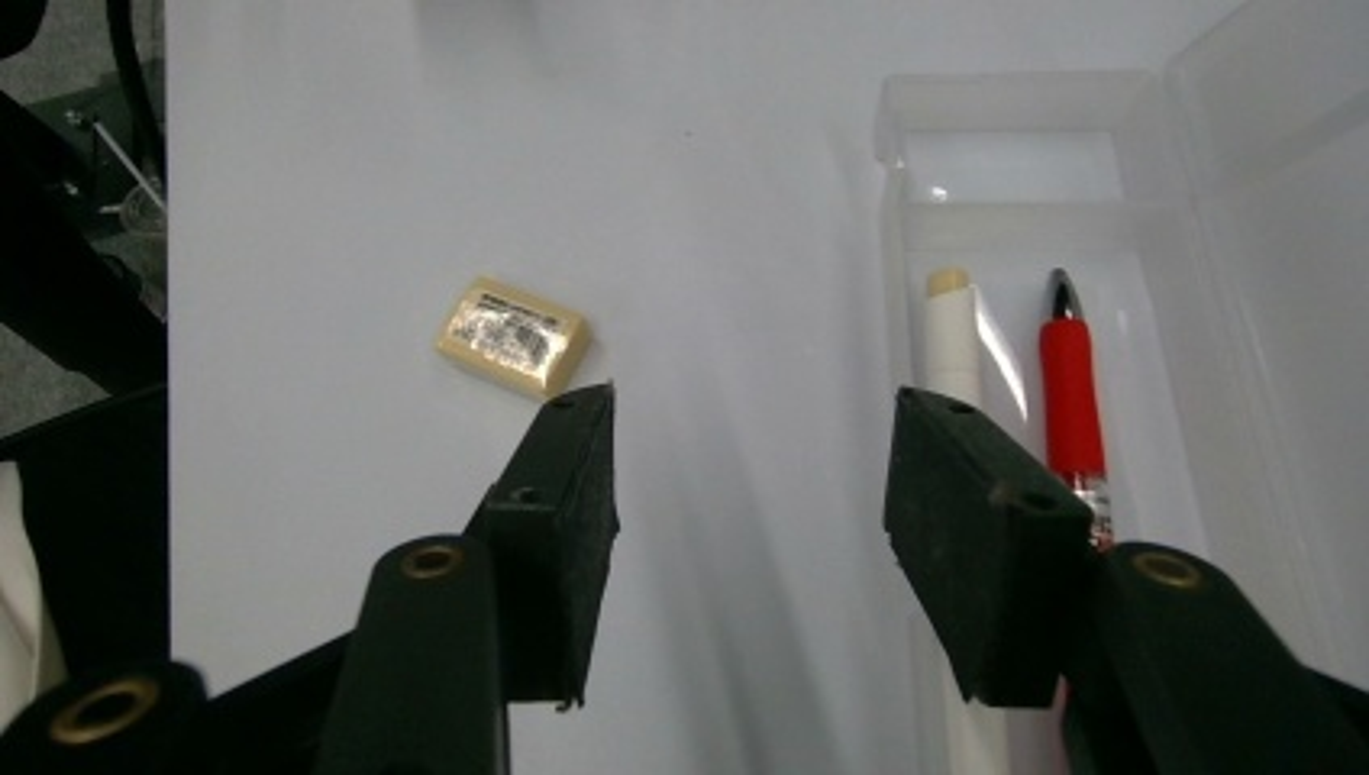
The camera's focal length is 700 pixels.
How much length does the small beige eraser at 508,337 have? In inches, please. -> close to 1.4 in
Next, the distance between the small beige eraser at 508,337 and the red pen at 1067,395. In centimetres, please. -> Roughly 13.4 cm in a straight line.
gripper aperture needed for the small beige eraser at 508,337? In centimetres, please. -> Approximately 2.3 cm.
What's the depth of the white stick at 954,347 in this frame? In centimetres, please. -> 16.5 cm from the camera.
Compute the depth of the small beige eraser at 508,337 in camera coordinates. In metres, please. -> Approximately 0.176 m.
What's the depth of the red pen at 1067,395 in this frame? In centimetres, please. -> Roughly 16.1 cm from the viewpoint.
